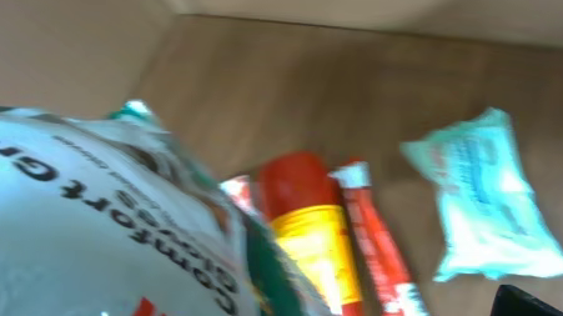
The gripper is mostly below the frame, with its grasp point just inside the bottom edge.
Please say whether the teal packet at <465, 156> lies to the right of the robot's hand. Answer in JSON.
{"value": true}
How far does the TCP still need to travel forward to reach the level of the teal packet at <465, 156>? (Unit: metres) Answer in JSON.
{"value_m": 0.199}
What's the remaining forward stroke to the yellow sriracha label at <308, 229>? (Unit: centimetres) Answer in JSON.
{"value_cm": 18.2}
